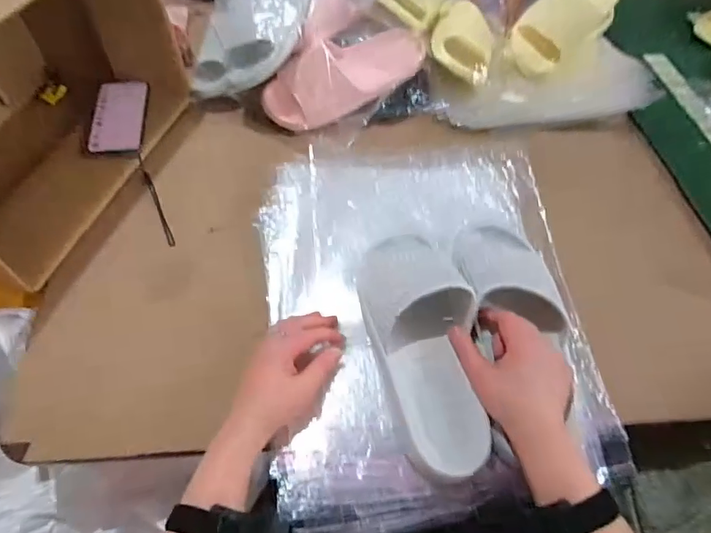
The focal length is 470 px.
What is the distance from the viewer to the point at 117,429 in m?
0.512

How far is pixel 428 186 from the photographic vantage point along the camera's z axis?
2.166 ft

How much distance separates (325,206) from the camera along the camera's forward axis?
0.616 m

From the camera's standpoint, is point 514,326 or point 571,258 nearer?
point 514,326

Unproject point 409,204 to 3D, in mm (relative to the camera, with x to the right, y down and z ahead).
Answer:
(72, -83, 644)

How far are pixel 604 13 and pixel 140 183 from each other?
852 mm

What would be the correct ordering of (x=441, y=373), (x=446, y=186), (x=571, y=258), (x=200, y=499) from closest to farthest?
1. (x=200, y=499)
2. (x=441, y=373)
3. (x=446, y=186)
4. (x=571, y=258)

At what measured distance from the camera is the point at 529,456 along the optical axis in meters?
0.439

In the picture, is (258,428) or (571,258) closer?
(258,428)

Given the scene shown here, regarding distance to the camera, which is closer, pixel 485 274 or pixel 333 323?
pixel 333 323

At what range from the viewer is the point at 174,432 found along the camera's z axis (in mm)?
543

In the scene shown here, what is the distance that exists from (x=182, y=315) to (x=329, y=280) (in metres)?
0.191

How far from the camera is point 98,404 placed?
19.96 inches

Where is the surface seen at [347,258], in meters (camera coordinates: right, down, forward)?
(-0.010, -0.010, 0.593)

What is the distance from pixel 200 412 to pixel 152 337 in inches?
4.28

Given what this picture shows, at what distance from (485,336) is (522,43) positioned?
1.895 feet

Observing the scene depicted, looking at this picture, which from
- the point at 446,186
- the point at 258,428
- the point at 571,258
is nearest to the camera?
the point at 258,428

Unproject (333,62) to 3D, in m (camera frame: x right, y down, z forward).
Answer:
(-0.033, -0.304, 0.703)

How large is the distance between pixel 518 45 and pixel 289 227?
0.544 metres

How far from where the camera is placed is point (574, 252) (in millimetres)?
841

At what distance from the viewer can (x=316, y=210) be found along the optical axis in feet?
1.998

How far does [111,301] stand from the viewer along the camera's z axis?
0.544 m

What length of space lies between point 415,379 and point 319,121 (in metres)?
0.434
